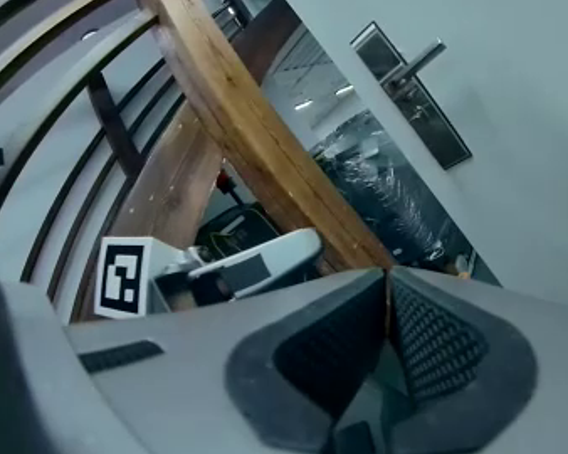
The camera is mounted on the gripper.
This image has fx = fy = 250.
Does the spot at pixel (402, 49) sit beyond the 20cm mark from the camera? Yes
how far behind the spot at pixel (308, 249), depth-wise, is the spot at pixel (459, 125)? 15.8cm, approximately.
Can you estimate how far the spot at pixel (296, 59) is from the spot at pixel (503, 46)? Approximately 350.4cm.
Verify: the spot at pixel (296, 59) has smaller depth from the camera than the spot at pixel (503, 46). No
